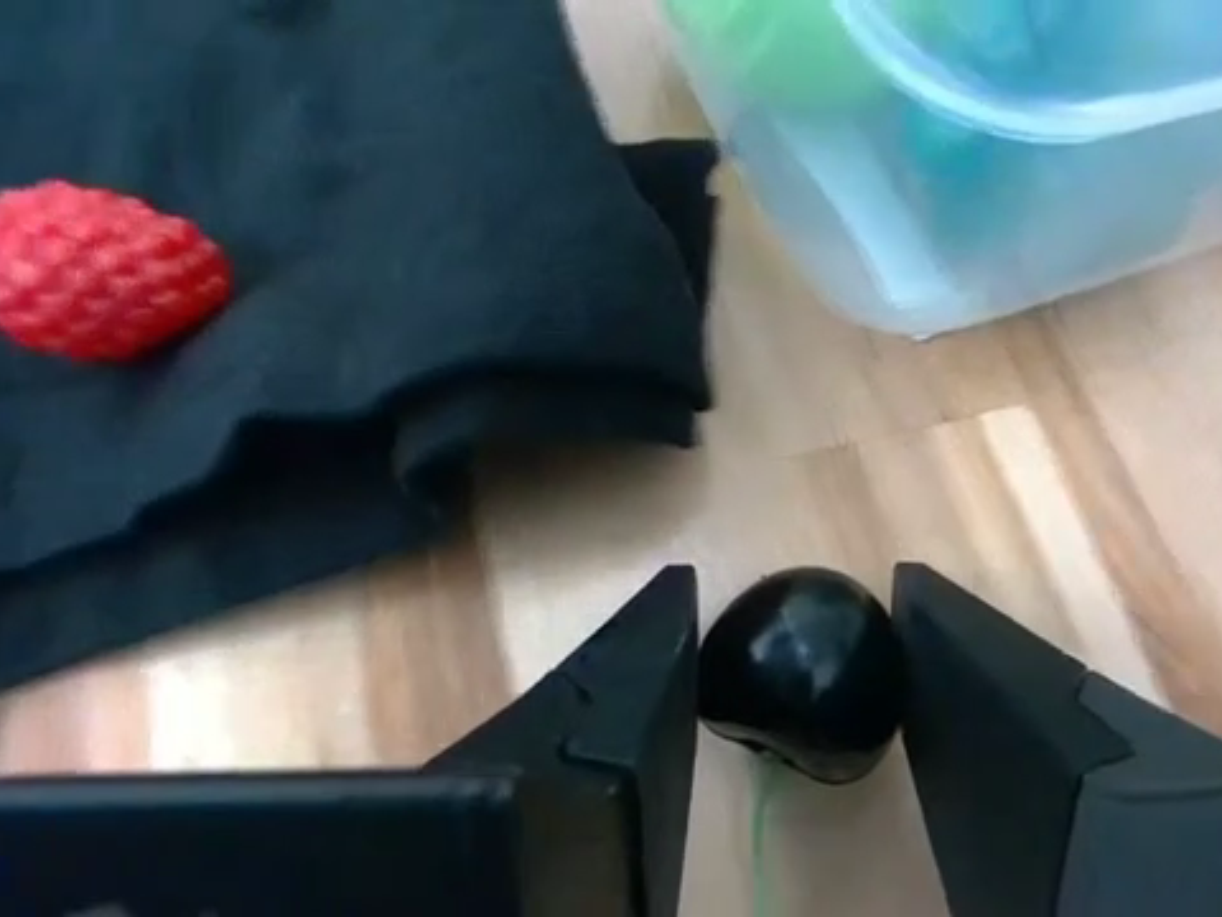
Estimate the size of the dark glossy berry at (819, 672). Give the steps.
Actual size ≈ 2.3 cm
Edge pixels: (715, 624), (902, 711)
Apparent size = √((902 - 715)² + (711 - 624)²) = 206 px
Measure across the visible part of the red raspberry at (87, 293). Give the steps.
Actual size ≈ 2.3 cm
Edge pixels: (73, 360), (110, 191)
Apparent size = √((110 - 73)² + (360 - 191)²) = 173 px
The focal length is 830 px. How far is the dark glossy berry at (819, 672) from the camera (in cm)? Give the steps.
Distance from the camera = focal length × actual size / apparent size = 830 × 2.3 / 206 = 9.3 cm
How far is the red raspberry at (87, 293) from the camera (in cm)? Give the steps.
Distance from the camera = focal length × actual size / apparent size = 830 × 2.3 / 173 = 11.0 cm
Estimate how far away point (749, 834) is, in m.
0.106
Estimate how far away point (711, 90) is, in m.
0.139
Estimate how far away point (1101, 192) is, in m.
0.099
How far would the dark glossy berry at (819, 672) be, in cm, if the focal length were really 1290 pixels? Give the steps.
Distance from the camera = focal length × actual size / apparent size = 1290 × 2.3 / 206 = 14.4 cm
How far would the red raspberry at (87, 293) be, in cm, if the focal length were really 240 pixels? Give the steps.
Distance from the camera = focal length × actual size / apparent size = 240 × 2.3 / 173 = 3.2 cm
